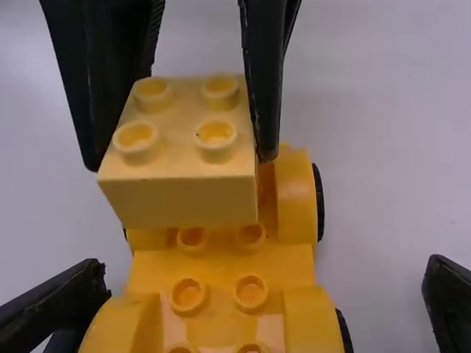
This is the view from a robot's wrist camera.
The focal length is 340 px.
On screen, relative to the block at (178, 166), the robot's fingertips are lower.
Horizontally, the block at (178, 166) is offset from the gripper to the left.
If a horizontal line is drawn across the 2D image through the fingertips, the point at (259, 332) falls below it.
